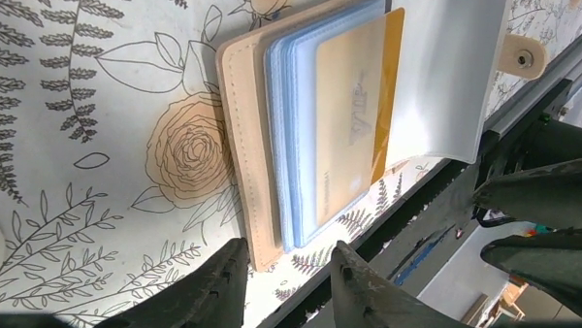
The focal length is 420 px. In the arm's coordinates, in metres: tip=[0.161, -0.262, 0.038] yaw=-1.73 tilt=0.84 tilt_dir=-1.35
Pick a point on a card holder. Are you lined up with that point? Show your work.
Card holder: at (241, 64)
Where the gripper would land if it went straight down: (242, 219)
Error right in the image ~ 0.002 m
Error up in the image ~ 0.060 m
Image right, in the arm's axes = (cos(yaw), sin(yaw)) = (cos(-1.73), sin(-1.73)) = (-0.159, -0.987)
Image up, in the arm's axes = (-sin(yaw), cos(yaw)) = (0.987, -0.159)
Move = error right * image right + error up * image up = 0.002 * (-0.159, -0.987) + 0.060 * (0.987, -0.159) = (0.059, -0.012) m
Target = tip + move = (0.161, -0.262) + (0.059, -0.012) = (0.220, -0.274) m
Length of the move = sqrt(0.059**2 + (-0.012)**2) = 0.060 m
Lined up (within 0.02 m)? 0.060 >= 0.02, so no
